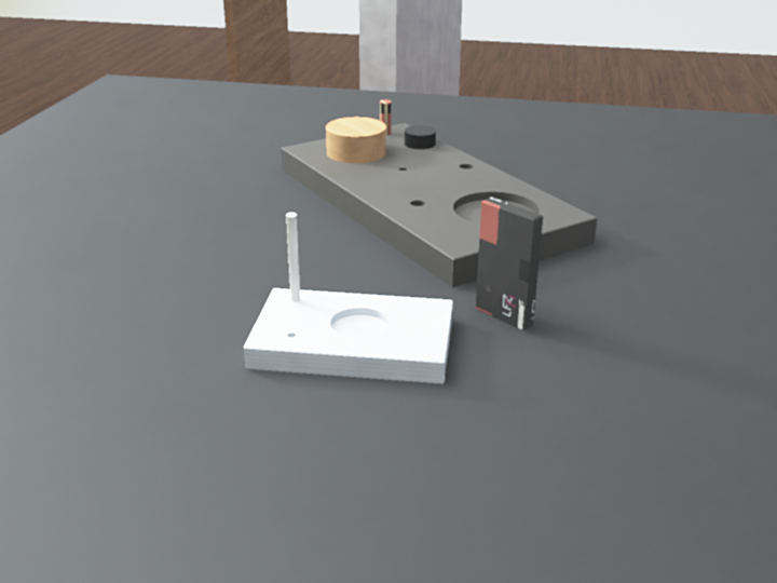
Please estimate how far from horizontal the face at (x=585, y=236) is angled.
90 deg
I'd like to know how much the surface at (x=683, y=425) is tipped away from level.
0 deg
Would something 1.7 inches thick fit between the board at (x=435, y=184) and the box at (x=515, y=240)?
No
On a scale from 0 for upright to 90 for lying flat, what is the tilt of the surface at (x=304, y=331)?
90 deg
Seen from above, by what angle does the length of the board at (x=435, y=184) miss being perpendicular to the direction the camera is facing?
58 deg
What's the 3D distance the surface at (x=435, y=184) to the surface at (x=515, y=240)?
5.6 inches
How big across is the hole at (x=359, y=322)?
1.1 inches
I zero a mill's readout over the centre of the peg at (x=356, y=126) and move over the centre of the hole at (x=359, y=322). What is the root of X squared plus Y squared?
8.1 inches
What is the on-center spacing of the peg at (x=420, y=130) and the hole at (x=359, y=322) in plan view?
8.9 inches
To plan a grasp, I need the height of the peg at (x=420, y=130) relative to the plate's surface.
0.4 inches
